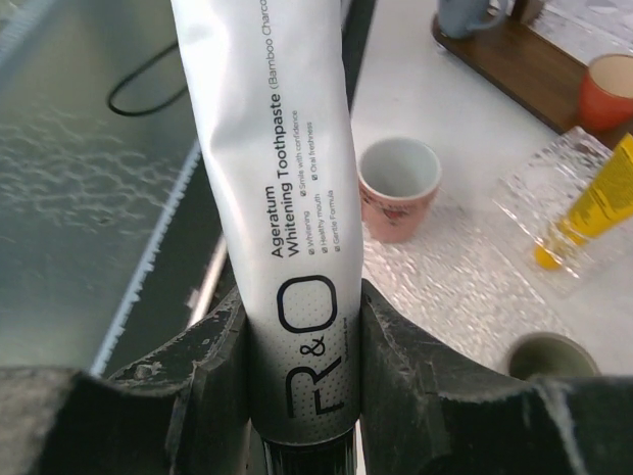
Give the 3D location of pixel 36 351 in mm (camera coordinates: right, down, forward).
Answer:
(-248, 101, 384)

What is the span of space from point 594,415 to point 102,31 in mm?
759

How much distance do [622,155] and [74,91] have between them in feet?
1.983

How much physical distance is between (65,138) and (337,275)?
52.9 centimetres

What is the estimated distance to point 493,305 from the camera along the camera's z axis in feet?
1.276

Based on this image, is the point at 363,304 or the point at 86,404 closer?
the point at 86,404

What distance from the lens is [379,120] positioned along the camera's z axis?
516 millimetres

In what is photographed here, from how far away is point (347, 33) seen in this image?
60.8cm

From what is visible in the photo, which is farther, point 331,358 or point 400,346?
point 331,358

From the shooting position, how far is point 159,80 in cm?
57.0

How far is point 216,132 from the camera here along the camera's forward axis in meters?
0.104

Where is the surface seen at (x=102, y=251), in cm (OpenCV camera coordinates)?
(-21.3, 1.4, 43.4)

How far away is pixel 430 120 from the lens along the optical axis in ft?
1.679

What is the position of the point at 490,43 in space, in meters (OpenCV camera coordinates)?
(0.217, -0.242, 0.548)

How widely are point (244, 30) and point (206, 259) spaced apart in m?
0.343

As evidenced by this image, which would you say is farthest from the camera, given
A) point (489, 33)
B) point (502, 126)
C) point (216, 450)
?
point (489, 33)

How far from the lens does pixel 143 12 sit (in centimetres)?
65.5

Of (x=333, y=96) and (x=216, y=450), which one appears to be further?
(x=333, y=96)

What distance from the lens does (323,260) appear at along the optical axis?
0.109 metres

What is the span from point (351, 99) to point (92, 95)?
0.333m

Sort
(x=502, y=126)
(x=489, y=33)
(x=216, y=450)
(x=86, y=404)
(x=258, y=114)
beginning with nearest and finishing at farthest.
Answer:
(x=86, y=404), (x=216, y=450), (x=258, y=114), (x=502, y=126), (x=489, y=33)

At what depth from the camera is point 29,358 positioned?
0.382 m

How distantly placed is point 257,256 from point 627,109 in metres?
0.461
